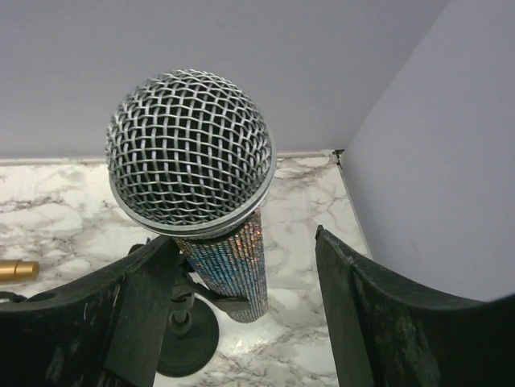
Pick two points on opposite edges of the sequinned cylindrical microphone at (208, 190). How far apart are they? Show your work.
Physical size ≈ 4.2 cm
Endpoints: (166, 234), (268, 131)
Apparent size = √((268 − 166)² + (234 − 131)²) = 145 px
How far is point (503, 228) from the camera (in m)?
0.39
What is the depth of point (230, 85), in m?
0.09
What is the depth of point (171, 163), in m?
0.08
